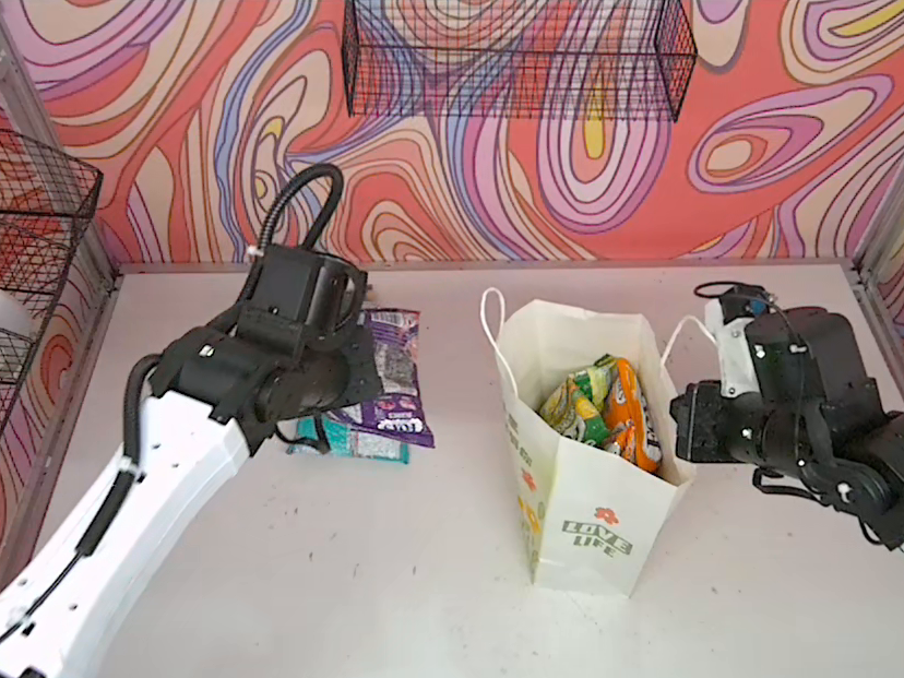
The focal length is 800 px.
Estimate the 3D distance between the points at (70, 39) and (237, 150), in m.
0.24
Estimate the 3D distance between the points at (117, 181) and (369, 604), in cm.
69.7
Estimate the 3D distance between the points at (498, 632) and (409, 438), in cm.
26.7
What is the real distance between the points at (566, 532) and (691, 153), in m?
0.61
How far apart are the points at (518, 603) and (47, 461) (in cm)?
65.3
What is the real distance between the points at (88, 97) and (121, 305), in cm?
30.1
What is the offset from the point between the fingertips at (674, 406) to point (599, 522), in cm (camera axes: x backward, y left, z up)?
-4.5, 6.2, -11.9
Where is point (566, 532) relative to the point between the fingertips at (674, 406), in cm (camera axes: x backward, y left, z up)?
-7.0, 9.2, -13.5
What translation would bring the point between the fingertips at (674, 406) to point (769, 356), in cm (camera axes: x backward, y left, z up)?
19.9, -1.1, 5.0
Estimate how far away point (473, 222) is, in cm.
122.6
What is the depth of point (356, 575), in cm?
92.1
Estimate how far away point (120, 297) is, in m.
1.20
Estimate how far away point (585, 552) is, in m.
0.84
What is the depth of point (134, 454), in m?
0.48
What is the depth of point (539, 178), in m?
1.17
